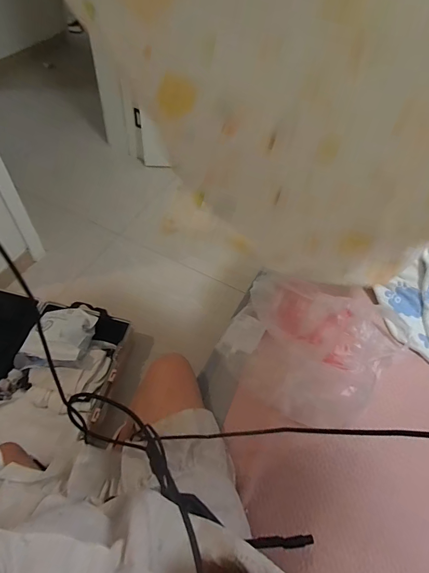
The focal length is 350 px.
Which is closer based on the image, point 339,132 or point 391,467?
point 339,132

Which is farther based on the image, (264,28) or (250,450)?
(250,450)

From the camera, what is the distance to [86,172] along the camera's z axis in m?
1.901

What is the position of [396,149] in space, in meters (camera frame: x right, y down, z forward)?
(0.249, -0.188, 0.485)

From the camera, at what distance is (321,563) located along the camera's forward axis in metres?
0.552

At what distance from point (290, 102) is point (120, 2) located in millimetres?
254

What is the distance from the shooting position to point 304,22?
1.291ft

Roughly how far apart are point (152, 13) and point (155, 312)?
4.884ft

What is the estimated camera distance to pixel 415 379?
2.352ft

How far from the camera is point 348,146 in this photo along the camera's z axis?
53.4cm

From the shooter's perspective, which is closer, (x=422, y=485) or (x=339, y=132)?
(x=339, y=132)

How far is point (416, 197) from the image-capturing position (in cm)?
50.7

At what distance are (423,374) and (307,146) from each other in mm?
515

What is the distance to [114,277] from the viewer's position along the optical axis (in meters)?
1.672

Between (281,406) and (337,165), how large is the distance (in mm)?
436

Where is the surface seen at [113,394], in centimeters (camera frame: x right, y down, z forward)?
(-34.3, 36.6, 119.7)

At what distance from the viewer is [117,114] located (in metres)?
1.781

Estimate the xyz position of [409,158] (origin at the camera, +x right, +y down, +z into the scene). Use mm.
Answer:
(265, -173, 480)

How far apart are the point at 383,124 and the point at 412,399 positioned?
52.1 centimetres

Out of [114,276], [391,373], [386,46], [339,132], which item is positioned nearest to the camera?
[386,46]

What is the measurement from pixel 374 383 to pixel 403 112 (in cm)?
50.2

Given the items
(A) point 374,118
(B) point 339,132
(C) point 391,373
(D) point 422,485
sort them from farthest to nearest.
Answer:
(C) point 391,373, (D) point 422,485, (B) point 339,132, (A) point 374,118

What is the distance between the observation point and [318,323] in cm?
76.5
